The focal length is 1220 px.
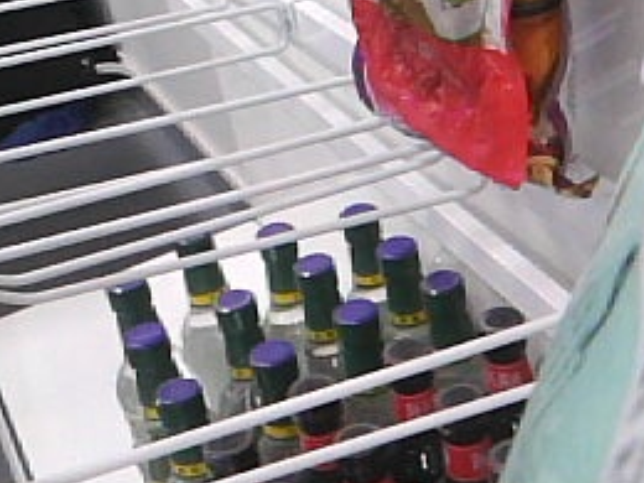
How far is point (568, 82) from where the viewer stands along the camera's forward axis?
1.738ft

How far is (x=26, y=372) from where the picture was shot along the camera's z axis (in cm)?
132.9

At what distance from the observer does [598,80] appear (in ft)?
1.805

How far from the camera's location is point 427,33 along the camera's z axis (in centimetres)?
54.3

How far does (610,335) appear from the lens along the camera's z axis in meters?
0.119

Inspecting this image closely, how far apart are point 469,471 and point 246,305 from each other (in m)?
0.277

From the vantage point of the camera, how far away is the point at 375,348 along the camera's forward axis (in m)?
0.836

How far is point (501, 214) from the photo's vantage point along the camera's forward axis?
0.781 metres

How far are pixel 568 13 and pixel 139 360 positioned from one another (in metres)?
0.461

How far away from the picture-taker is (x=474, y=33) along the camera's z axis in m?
0.515

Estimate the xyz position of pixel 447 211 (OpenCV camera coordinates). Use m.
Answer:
(0.086, -0.021, 0.831)

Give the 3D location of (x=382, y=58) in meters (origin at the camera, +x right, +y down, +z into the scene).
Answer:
(0.030, -0.091, 0.607)

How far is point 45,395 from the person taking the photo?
1.288 m

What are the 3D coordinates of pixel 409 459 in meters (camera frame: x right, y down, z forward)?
(0.052, 0.130, 0.722)
